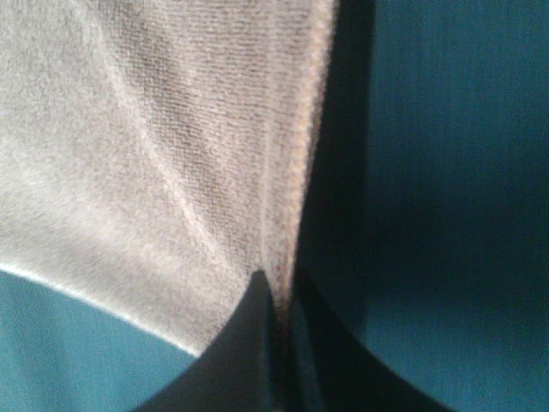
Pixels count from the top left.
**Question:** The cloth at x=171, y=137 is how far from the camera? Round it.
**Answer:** 13 cm

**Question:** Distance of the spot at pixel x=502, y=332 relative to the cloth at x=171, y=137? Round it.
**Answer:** 11 cm

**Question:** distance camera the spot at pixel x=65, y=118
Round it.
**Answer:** 16 cm

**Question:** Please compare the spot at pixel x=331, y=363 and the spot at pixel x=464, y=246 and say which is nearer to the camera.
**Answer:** The spot at pixel x=331, y=363

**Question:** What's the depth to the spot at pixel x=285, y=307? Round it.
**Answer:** 10 cm

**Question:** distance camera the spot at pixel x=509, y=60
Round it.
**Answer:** 10 cm

